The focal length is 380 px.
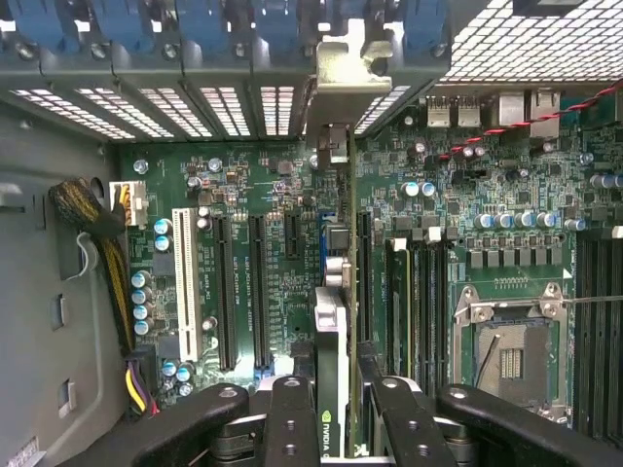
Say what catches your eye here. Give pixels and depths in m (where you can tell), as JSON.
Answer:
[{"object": "motherboard", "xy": [253, 194], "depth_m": 0.225}, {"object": "empty socket", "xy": [506, 361], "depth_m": 0.241}, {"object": "gpu", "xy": [332, 428]}]

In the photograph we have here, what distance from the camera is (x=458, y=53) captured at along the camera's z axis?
156 millimetres

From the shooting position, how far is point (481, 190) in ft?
0.77

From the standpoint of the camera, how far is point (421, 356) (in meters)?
0.24

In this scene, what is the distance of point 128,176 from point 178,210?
0.130 ft

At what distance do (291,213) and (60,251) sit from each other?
0.381 feet

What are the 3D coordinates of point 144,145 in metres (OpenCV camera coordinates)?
(-0.095, -0.053, 0.219)

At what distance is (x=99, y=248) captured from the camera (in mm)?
193

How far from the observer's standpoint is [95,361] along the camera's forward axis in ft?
0.63

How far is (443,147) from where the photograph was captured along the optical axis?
231mm

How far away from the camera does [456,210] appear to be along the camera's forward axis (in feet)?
0.77

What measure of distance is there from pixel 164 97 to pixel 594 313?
0.28m

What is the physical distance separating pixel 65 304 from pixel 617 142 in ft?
1.07

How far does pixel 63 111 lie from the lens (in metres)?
0.15

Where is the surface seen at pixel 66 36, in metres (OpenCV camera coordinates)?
(-0.066, -0.054, 0.102)

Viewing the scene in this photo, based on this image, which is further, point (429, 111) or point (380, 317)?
point (380, 317)

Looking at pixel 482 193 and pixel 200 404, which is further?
pixel 482 193

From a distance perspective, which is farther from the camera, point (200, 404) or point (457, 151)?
point (457, 151)
